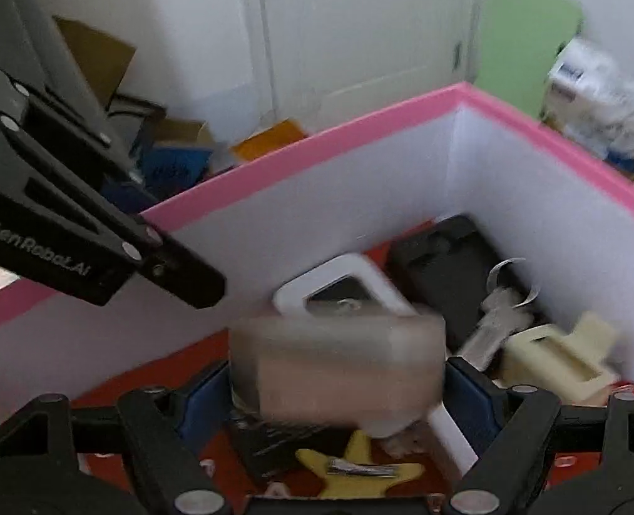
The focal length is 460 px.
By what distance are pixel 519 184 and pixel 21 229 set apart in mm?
220

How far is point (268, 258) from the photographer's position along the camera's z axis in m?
0.236

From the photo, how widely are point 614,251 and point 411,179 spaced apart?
0.393 feet

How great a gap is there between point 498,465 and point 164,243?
0.122m

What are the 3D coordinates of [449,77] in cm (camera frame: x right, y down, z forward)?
(47.6, -66.0, 157.0)

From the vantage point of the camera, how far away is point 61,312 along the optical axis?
179 millimetres

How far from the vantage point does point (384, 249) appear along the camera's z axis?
0.278m

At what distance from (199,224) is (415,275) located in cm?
11.7

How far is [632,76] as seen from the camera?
104.1cm

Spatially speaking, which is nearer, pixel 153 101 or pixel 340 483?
pixel 340 483

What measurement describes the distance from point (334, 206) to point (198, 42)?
1.026 meters

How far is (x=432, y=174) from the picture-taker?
0.874ft

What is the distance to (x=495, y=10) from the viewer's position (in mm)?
1338

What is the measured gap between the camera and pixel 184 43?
105.3cm

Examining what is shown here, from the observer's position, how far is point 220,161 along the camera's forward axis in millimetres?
1250

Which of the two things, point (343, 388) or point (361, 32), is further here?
point (361, 32)

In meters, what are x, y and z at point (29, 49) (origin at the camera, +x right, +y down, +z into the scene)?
(-0.484, -0.348, 0.616)

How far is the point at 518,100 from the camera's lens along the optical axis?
4.583ft

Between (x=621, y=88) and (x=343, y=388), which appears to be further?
(x=621, y=88)

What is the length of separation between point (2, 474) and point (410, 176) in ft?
0.788

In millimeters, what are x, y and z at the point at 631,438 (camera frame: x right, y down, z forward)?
(61, 36, 72)

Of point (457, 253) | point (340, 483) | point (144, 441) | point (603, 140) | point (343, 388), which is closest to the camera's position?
point (144, 441)

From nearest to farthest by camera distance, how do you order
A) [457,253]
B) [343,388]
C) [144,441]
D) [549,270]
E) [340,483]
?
[144,441], [343,388], [340,483], [549,270], [457,253]
